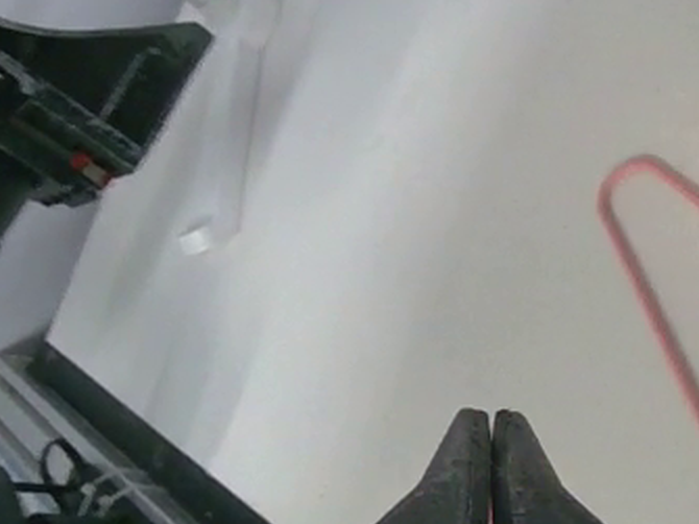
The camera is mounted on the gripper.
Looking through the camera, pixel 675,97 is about 16.0 inches away.
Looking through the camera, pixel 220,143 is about 25.5 inches away.
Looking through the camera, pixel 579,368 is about 15.8 inches away.
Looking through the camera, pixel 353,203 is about 21.8 inches away.
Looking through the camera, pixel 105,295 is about 29.3 inches away.
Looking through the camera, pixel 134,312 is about 27.7 inches away.
